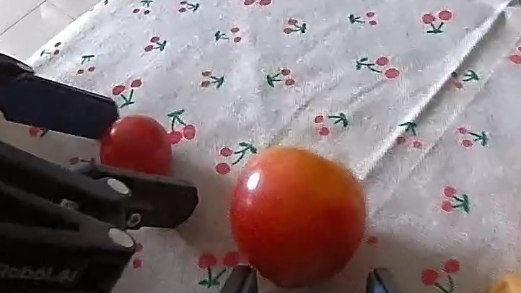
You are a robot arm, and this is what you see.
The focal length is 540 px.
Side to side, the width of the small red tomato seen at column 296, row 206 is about forty-one millimetres.
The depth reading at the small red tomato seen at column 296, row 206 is one hundred fifty millimetres.
